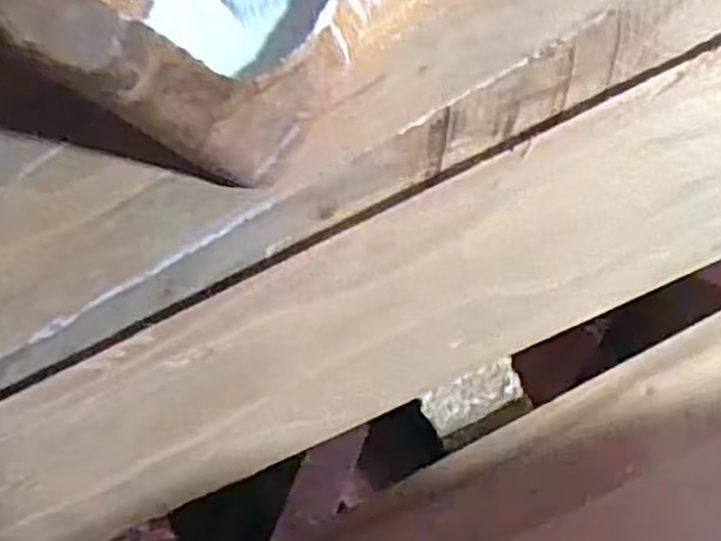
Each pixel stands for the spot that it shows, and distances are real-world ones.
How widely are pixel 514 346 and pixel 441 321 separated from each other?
0.145 ft

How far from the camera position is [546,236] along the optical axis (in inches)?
17.37

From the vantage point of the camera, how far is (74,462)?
1.651ft

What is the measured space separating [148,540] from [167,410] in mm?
105

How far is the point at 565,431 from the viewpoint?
0.43 m

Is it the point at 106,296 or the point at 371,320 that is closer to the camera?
the point at 371,320

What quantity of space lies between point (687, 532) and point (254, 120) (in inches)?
12.21

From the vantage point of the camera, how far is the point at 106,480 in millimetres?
501

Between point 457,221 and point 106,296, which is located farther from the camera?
point 106,296

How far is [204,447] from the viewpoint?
0.50 metres

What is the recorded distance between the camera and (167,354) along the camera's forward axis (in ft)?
1.61

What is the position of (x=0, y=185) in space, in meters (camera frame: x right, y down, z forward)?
(-0.208, -0.045, 0.551)

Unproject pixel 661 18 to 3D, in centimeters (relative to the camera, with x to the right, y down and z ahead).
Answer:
(16.6, -13.6, 44.7)

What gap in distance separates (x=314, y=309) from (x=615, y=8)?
235 millimetres

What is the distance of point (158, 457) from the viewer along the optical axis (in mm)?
502

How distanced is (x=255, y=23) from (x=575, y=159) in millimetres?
193

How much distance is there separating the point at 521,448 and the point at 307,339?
136 millimetres

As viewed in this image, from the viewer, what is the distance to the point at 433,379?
466 millimetres

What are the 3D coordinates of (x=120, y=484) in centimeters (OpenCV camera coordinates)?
(-13.8, 12.9, 50.0)

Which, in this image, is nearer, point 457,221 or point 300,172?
point 457,221

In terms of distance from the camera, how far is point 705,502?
1.335ft
